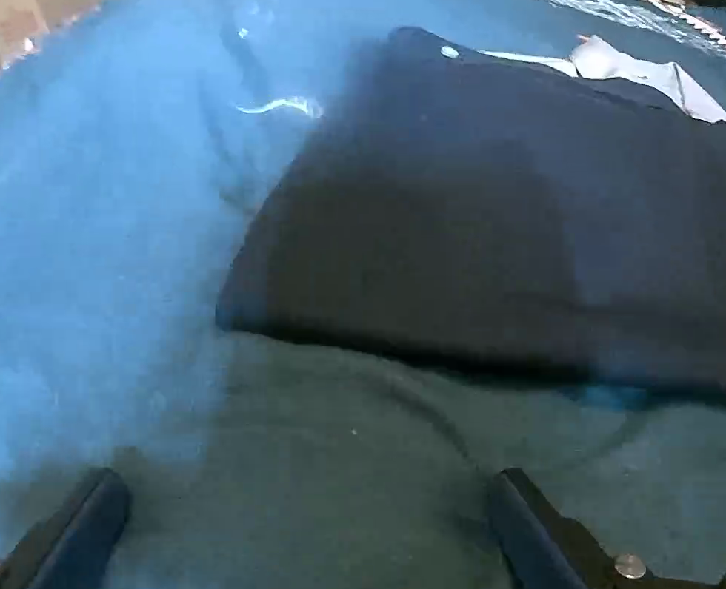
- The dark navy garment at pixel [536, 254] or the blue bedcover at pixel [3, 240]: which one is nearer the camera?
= dark navy garment
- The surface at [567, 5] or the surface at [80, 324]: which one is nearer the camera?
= surface at [80, 324]
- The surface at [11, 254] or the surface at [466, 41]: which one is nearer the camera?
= surface at [11, 254]
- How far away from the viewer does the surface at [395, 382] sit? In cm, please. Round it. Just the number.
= 11
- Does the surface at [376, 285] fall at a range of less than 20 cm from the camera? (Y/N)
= Y
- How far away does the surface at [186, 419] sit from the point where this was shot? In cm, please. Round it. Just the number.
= 11
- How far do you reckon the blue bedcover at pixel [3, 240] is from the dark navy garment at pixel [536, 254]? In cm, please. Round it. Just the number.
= 22
